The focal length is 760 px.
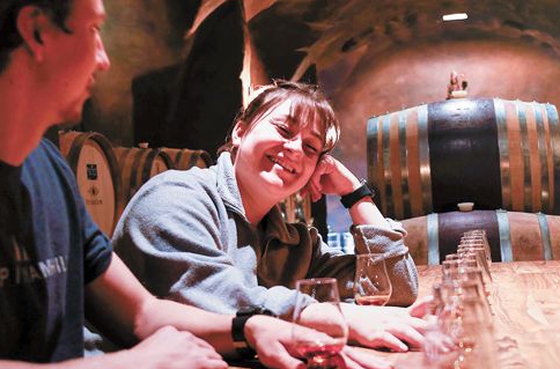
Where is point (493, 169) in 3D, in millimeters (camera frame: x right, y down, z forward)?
(1282, -91, 4539)

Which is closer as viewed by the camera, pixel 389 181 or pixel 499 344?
pixel 499 344

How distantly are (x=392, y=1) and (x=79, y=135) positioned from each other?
6716mm

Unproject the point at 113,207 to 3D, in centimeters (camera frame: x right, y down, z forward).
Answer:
(-87, 12, 405)

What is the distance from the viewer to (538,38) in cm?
1099

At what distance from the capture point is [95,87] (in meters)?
5.78

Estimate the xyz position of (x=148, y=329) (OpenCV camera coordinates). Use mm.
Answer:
(-258, 285, 1507)

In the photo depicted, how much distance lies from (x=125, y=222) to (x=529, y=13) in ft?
31.0

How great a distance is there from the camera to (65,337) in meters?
1.37

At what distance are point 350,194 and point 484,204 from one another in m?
2.16

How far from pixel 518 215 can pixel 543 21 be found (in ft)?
21.8

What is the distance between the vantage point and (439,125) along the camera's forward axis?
4738mm

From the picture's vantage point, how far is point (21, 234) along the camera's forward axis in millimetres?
1227

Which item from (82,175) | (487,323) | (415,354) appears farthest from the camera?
(82,175)

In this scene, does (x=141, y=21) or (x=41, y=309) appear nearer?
(x=41, y=309)

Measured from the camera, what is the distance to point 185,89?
685 centimetres

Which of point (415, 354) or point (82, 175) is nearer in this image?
point (415, 354)

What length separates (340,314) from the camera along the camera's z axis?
1286mm

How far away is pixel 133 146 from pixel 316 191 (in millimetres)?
3636

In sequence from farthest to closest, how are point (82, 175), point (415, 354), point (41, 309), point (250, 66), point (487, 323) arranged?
point (250, 66) → point (82, 175) → point (415, 354) → point (41, 309) → point (487, 323)

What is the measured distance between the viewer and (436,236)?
439 centimetres

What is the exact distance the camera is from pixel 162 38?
239 inches

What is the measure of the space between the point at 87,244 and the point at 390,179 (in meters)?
3.48
